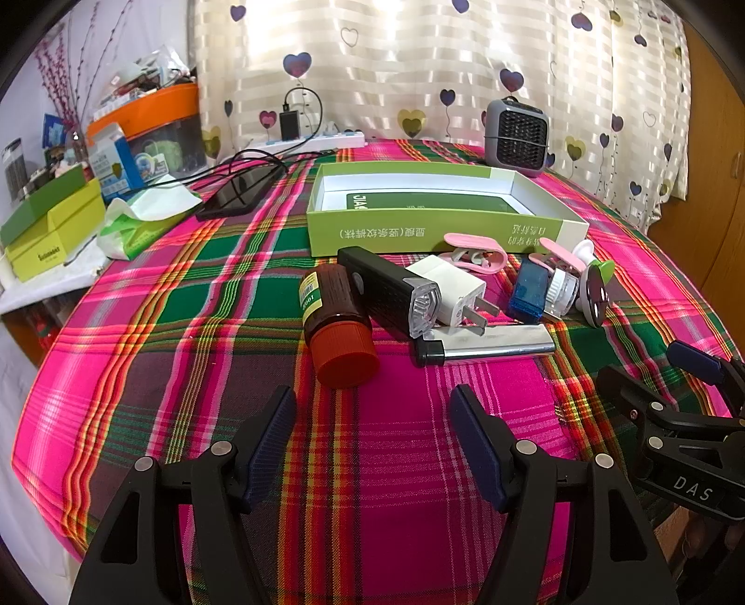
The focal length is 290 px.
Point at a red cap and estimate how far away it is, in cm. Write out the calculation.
Position in the image: (338, 321)
Opposite edges: (313, 362), (373, 347)
Size in pixels = sqrt((373 - 313)^2 + (362 - 347)^2) = 62 px
True size: about 2.5 cm
Distance from the camera = focal length * true size / size in pixels = 290 * 2.5 / 62 = 11.7 cm
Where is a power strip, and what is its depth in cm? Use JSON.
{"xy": [314, 143], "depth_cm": 48.6}
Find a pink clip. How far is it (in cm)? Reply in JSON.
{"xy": [475, 249], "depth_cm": 18.2}
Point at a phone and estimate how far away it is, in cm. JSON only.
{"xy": [240, 191], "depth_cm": 30.4}
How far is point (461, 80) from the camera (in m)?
0.470
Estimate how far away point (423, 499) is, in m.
0.090
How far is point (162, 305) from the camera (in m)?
0.169
